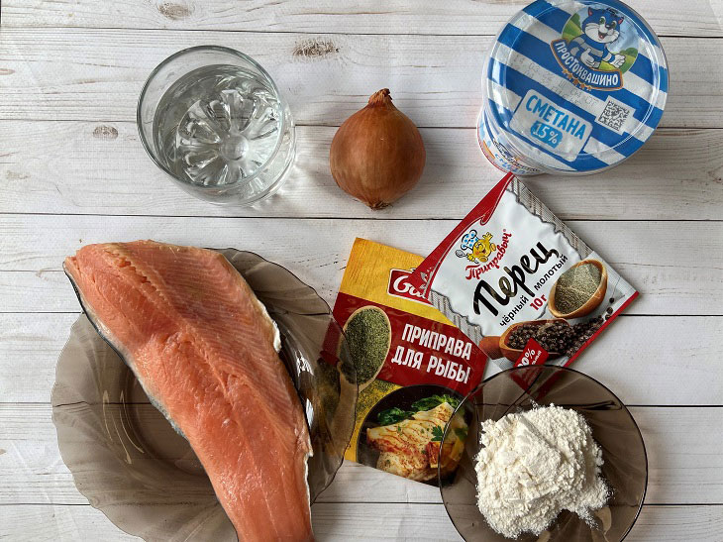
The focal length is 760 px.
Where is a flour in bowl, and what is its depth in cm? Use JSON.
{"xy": [538, 470], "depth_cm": 42.2}
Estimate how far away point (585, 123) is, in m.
0.408
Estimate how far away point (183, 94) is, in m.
0.454
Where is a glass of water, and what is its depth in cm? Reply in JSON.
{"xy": [217, 125], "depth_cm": 46.2}
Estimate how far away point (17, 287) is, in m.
0.472
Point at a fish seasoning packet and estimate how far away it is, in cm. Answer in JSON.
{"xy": [403, 366], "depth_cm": 46.4}
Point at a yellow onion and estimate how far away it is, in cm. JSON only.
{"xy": [377, 153], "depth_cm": 43.0}
